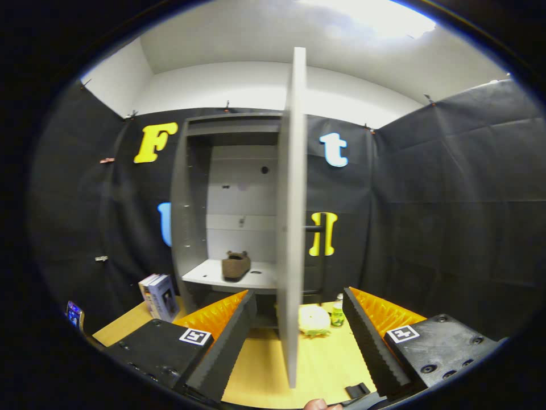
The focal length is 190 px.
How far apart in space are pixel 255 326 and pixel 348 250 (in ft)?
2.407

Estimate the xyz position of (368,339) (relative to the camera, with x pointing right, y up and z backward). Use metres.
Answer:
(0.049, -0.085, -0.066)

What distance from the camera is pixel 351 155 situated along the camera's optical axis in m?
1.053

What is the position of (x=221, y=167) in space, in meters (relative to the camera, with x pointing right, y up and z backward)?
(-0.247, 0.205, -0.848)

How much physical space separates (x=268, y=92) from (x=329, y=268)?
134.1cm

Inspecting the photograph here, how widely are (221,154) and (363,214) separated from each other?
2.889 feet

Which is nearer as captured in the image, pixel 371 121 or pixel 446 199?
pixel 446 199

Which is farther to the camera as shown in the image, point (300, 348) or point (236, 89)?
point (236, 89)

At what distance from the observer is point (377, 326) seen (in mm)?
73

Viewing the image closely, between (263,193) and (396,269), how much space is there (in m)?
0.823

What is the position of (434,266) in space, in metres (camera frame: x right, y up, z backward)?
(0.689, -0.307, -0.540)

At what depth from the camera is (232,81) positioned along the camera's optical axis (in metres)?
1.026

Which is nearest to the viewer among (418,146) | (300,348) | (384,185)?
(300,348)

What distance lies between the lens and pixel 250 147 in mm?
855

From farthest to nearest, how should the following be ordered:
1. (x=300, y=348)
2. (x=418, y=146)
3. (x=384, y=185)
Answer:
(x=384, y=185)
(x=418, y=146)
(x=300, y=348)

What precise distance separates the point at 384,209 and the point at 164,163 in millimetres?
1302

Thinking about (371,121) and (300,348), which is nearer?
(300,348)

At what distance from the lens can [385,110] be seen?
111.7cm

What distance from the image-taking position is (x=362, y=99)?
111.7cm

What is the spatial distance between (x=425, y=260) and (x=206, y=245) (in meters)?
1.023

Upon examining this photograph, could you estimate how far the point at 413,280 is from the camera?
2.088 ft

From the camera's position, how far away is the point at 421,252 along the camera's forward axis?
0.635m

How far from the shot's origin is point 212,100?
1004mm
